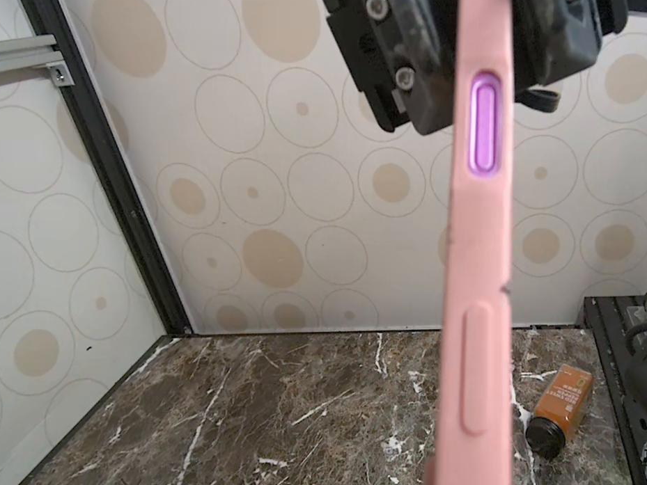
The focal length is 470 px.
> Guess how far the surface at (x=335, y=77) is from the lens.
67.7 centimetres
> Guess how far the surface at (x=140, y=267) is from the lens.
89.9 centimetres
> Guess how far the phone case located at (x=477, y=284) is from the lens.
6.8 centimetres
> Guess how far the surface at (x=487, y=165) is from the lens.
7.5 centimetres
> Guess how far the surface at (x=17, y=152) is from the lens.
74.1 centimetres
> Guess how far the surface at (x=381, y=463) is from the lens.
52.6 centimetres
